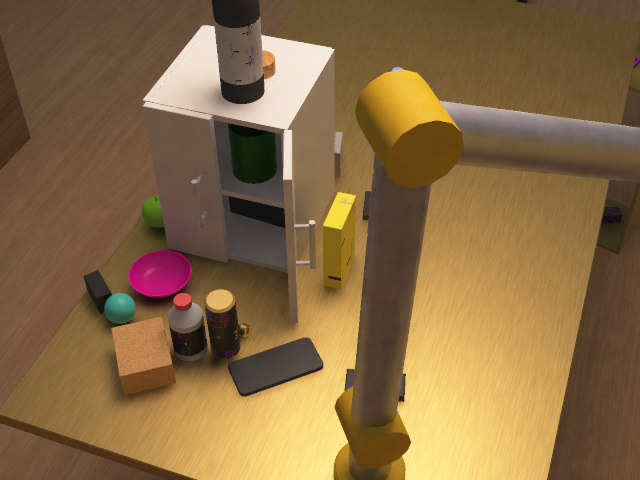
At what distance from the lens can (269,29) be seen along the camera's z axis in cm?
404.6

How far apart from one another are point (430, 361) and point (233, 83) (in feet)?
1.949

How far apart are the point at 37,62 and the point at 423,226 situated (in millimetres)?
3225

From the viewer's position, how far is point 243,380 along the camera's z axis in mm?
1567

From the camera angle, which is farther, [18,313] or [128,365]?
[18,313]

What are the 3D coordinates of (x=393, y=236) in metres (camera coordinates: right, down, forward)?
(0.083, -0.004, 1.020)

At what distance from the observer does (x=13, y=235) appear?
3.125 metres

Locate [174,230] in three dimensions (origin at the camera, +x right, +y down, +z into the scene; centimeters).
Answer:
(-28.3, -1.8, 176.0)

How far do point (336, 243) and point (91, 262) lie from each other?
1.601 m

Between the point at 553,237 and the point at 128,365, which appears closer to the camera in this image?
the point at 128,365

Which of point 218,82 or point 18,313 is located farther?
point 18,313

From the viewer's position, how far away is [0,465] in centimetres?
248.4

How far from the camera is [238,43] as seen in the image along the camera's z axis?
1473 millimetres

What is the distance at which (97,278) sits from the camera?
1.691 m

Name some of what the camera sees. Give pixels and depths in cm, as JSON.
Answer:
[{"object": "phone", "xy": [275, 366], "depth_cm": 158.8}, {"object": "bottle", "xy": [187, 328], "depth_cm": 154.6}]

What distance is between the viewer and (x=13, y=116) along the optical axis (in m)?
3.365

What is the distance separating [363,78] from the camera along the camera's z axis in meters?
2.220

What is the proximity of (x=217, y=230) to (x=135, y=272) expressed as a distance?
18.0cm
